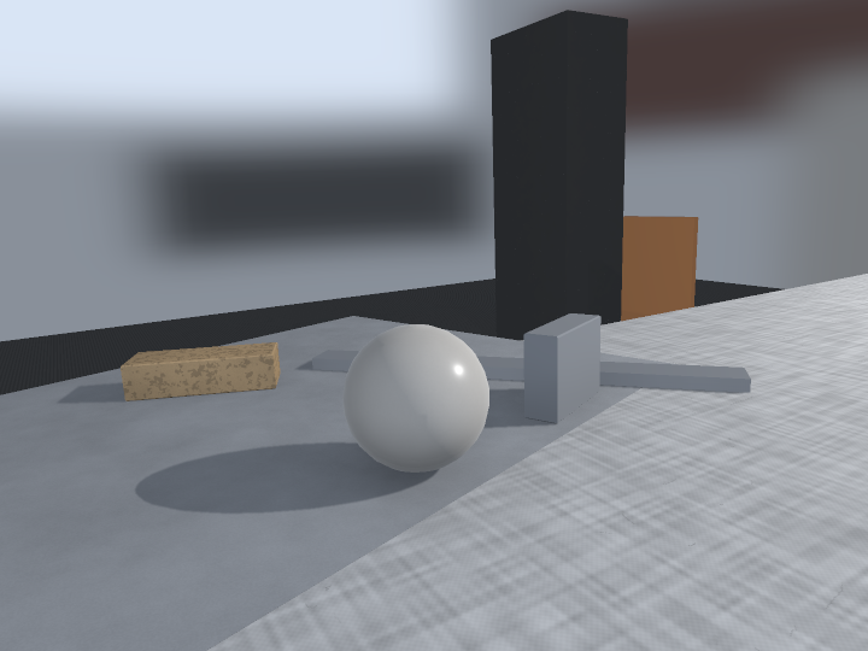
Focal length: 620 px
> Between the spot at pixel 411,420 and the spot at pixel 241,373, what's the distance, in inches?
about 8 in
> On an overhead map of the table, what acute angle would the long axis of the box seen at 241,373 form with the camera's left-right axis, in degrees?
about 9 deg
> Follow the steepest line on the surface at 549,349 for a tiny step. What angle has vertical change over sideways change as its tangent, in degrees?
about 90 deg
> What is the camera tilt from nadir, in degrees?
about 78 deg
